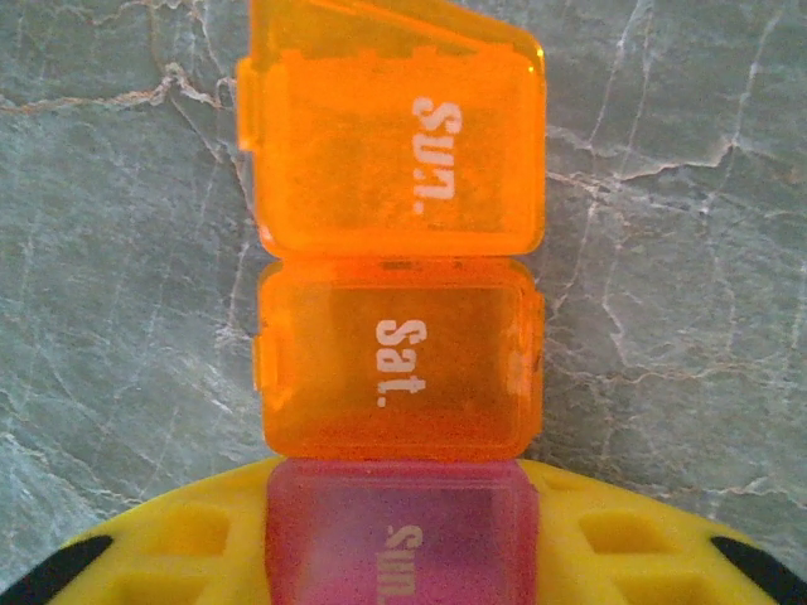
The camera sees the containers at a depth of 68 mm.
The overall length of one of the containers works out to 40 mm.
